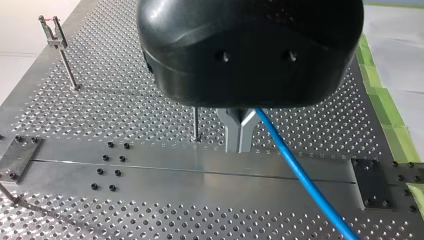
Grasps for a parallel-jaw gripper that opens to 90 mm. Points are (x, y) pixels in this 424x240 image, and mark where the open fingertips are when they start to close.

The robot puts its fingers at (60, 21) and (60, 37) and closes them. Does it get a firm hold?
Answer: Yes

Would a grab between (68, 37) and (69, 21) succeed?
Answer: No

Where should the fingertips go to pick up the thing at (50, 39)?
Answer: [[40, 32], [65, 29]]

